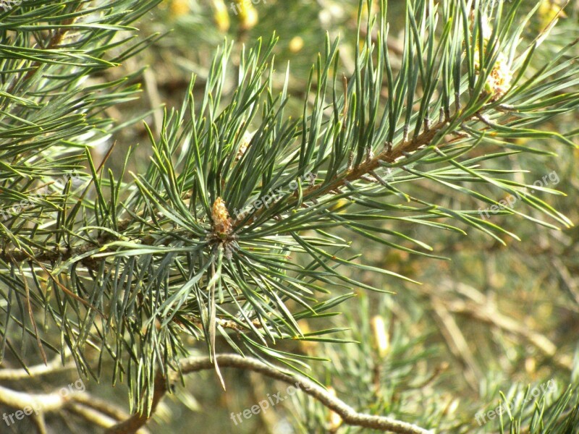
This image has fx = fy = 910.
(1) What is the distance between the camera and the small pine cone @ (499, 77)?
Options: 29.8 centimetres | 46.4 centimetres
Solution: 29.8 centimetres
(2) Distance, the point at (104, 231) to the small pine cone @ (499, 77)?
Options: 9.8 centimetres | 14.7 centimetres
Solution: 14.7 centimetres
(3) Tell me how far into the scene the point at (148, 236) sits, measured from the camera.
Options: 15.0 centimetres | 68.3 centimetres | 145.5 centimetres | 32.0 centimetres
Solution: 32.0 centimetres
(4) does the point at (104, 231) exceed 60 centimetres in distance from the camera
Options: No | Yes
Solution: No
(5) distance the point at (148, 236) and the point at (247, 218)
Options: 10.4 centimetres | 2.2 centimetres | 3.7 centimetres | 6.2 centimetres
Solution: 3.7 centimetres
